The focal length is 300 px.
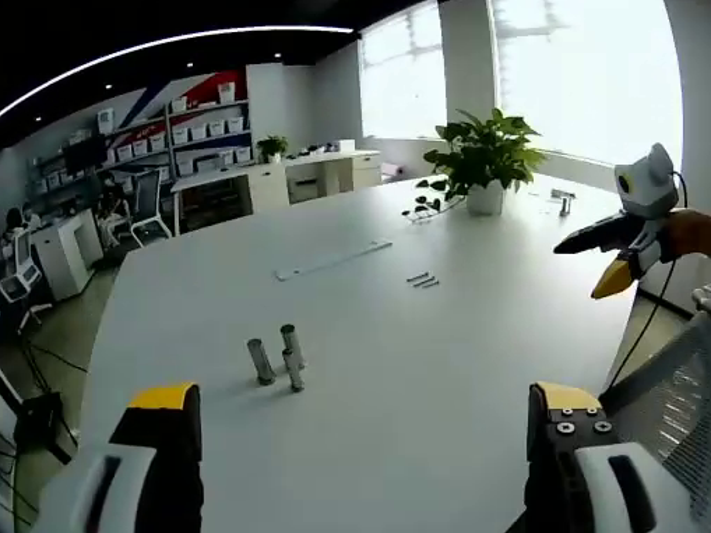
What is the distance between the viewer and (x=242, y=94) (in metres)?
4.654

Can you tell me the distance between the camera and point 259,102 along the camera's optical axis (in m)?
4.724

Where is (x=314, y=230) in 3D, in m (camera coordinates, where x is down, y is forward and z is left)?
(-0.106, 0.875, 0.121)

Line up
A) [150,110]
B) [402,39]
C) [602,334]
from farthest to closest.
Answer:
[150,110] → [402,39] → [602,334]

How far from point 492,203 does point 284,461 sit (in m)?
0.919

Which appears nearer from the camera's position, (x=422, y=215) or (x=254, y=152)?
(x=422, y=215)

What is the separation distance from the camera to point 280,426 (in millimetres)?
294

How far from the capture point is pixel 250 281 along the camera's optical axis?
61.4cm

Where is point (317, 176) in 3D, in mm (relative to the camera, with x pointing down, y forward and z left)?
(-1356, 4292, 569)

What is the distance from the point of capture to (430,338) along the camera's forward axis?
0.417 metres

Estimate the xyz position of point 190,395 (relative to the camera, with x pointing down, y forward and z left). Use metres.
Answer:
(0.048, 0.089, 0.060)

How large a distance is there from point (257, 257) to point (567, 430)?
0.740 meters

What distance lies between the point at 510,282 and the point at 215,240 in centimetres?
84.7

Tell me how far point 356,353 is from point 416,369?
0.088 meters

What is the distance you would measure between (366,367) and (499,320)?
230 millimetres

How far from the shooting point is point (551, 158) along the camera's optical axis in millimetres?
1976

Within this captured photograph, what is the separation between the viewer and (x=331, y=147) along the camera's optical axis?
392.7 cm

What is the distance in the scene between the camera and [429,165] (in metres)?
3.379

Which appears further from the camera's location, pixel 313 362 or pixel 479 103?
pixel 479 103

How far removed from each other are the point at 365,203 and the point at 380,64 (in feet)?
11.662

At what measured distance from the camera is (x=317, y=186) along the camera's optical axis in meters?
4.464

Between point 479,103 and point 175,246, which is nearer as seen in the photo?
point 175,246

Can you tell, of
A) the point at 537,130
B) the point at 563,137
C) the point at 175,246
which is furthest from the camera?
the point at 537,130
